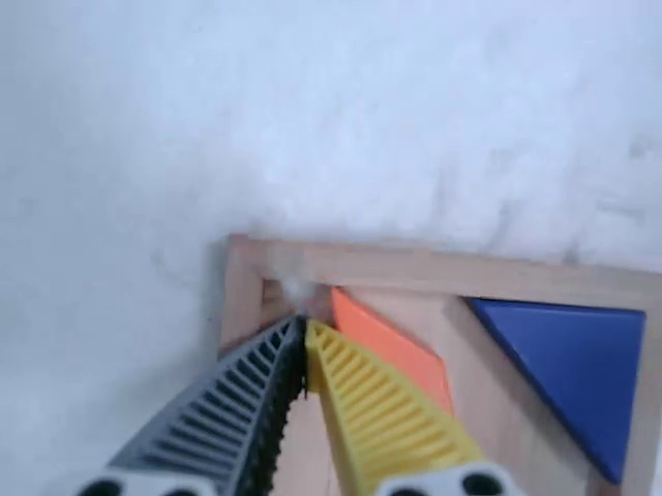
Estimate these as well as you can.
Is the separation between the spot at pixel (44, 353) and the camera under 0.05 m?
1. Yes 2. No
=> 2
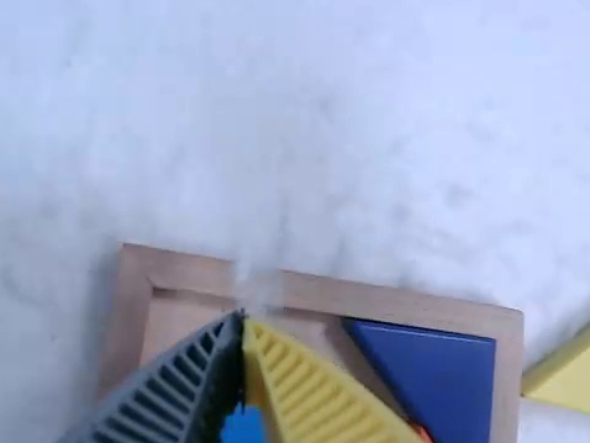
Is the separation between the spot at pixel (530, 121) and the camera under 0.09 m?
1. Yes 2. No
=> 2
